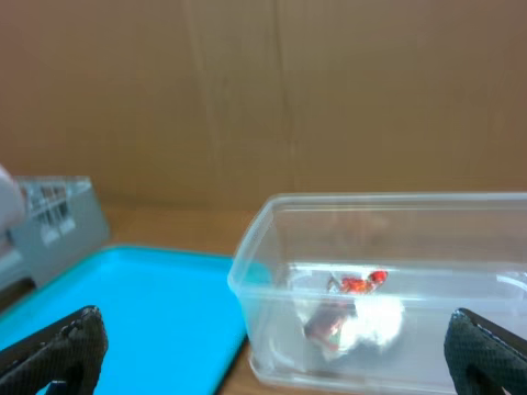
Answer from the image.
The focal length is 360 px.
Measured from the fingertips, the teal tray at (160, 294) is 41 cm away.
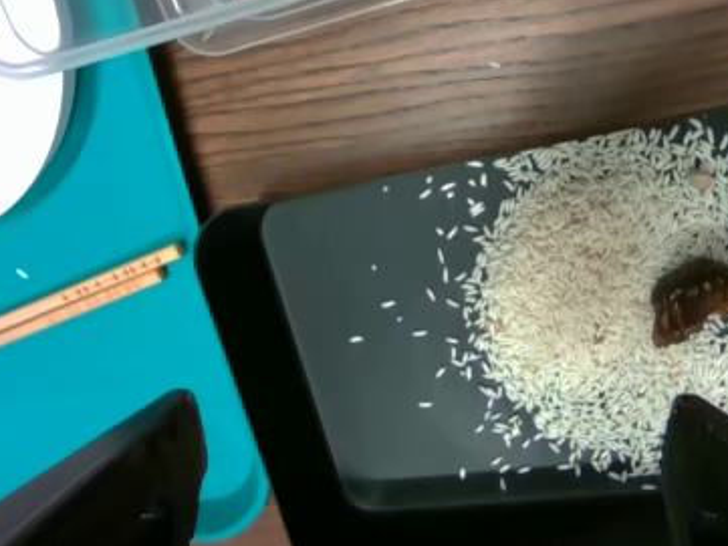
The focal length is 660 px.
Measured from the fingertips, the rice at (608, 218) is 19 cm away.
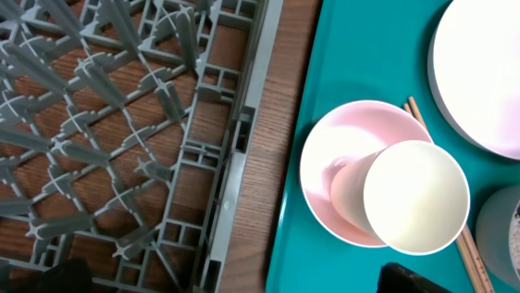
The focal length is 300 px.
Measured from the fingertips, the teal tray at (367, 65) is 28 cm away.
